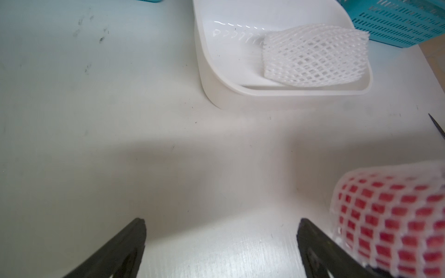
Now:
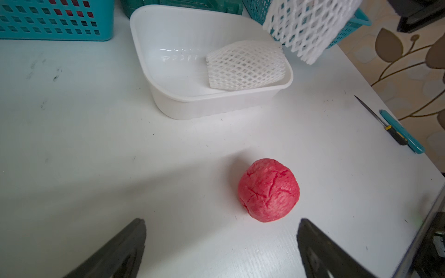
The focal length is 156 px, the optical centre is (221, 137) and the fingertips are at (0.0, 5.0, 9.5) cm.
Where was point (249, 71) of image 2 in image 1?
[320, 66]
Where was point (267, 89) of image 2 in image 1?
[336, 93]
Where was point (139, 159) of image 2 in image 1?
[177, 149]
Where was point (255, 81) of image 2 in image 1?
[322, 79]
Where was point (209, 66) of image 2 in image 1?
[271, 51]
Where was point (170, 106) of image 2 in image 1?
[217, 93]
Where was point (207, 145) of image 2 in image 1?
[251, 145]
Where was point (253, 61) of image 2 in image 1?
[329, 53]
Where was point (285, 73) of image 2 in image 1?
[363, 74]
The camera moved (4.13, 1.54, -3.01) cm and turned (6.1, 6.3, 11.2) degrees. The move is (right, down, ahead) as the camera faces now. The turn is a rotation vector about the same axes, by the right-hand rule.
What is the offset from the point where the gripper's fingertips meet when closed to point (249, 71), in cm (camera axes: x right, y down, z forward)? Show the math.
Same point in image 1: (320, 66)
Lens distortion: small
Without the rotation = (320, 66) rotated by (-6.1, -6.3, -11.2) degrees = (282, 74)
Shift in x = 282 - 249 = 33 px
Pixels from centre = 282 - 221 = 61 px
Depth = (focal length · move right - pixels from centre · move ahead) / shift = (156 · 4.13 - 61 · (-3.01)) / 33 = (644.28 - (-183.61)) / 33 = 827.89 / 33 = 25.1 cm
Right of the camera ≈ 4.5 cm
Down from the camera ≈ -10.0 cm
Offset = (right, down, depth) - fingertips = (4.5, -10.0, 25.1) - (0.0, 5.0, 9.5) = (4.5, -15.0, 15.6) cm
Between the fingers? no
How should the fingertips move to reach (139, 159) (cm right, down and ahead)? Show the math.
Same point in image 1: (177, 149)
Lens distortion: small
Without the rotation = (177, 149) rotated by (-6.1, -6.3, -11.2) degrees = (162, 177)
Shift in x = 162 - 139 = 23 px
Pixels from centre = 162 - 221 = -59 px
Depth = (focal length · move right - pixels from centre · move ahead) / shift = (156 · 4.13 - (-59) · (-3.01)) / 23 = (644.28 - 177.59) / 23 = 466.69 / 23 = 20.3 cm
Right of the camera ≈ -10.7 cm
Down from the camera ≈ 2.7 cm
Offset = (right, down, depth) - fingertips = (-10.7, 2.7, 20.3) - (0.0, 5.0, 9.5) = (-10.7, -2.3, 10.8) cm
Between the fingers? no
